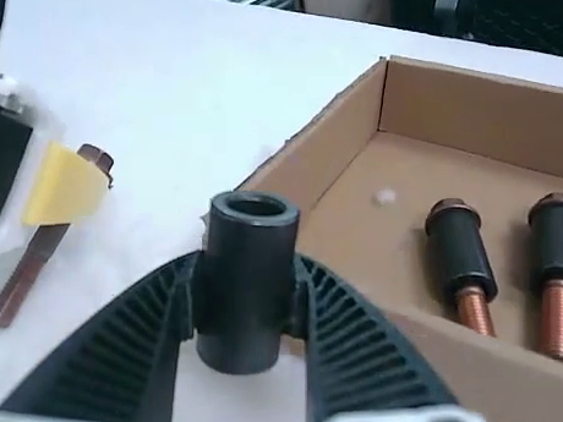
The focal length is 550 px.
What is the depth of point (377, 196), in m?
0.246
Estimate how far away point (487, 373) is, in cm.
13.8
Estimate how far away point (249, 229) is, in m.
0.110
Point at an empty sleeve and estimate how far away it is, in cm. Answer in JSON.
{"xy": [247, 245], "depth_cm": 11.1}
